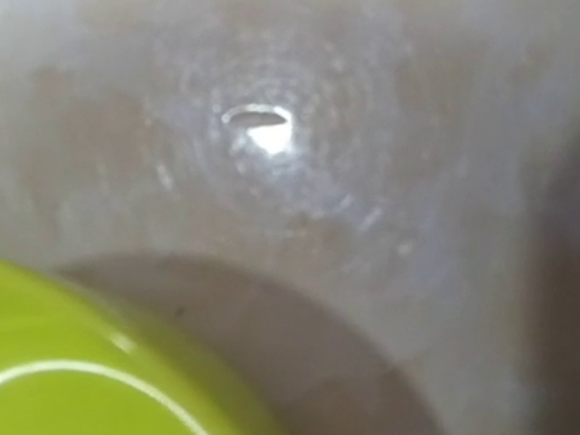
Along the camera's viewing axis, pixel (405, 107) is 115mm out.
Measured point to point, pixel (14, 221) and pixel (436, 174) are 79mm apart.
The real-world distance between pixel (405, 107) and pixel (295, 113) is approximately 18mm.
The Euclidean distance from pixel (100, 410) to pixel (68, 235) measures 33mm.
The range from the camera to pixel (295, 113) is 119mm.
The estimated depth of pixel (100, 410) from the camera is 118mm.
